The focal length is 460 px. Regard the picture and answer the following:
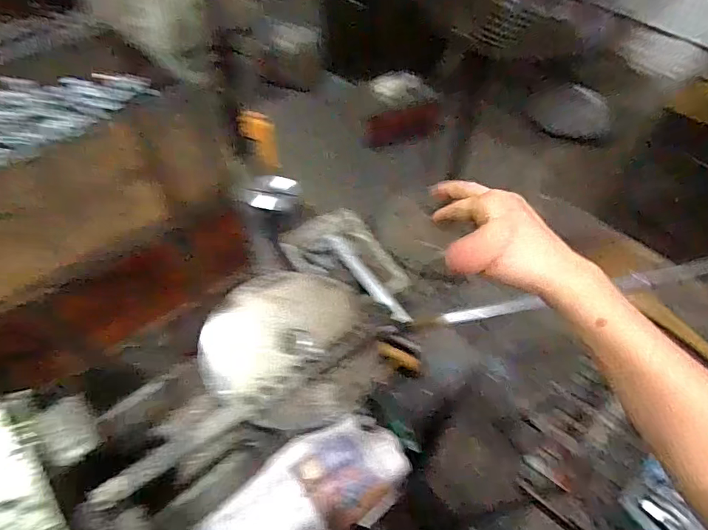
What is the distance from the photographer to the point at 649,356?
0.31 metres

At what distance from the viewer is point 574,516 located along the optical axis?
0.61m

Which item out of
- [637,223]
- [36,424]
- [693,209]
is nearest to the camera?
[36,424]

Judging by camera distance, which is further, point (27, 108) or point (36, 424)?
point (27, 108)

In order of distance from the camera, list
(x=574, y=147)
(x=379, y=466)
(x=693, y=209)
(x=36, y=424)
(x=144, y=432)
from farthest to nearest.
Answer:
(x=574, y=147) > (x=693, y=209) > (x=379, y=466) > (x=144, y=432) > (x=36, y=424)

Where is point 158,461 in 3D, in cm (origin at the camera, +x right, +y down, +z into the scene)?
(-18.8, 18.9, 44.2)

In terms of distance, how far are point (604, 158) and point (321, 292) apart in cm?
187.0

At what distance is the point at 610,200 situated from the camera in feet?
6.54

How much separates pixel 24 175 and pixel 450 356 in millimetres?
1216

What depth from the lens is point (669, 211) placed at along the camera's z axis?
1.65 m

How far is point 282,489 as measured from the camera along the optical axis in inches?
20.59

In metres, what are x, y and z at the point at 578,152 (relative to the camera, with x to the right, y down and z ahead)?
(0.987, -0.496, 2.025)

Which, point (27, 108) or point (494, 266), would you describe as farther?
point (27, 108)

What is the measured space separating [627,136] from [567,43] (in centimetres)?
46.1

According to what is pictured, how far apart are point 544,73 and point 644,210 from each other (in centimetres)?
72.5

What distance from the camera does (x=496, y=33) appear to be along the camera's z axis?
1.99 metres

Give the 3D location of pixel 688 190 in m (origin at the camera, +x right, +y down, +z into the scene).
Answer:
(1.130, -0.254, 1.556)

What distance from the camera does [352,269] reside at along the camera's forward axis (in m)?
0.71

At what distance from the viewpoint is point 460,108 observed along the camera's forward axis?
7.192 ft

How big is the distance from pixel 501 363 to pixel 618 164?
1147 millimetres

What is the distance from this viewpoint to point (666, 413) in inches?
11.89

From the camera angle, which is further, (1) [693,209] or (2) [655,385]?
(1) [693,209]

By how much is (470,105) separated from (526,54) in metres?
0.31
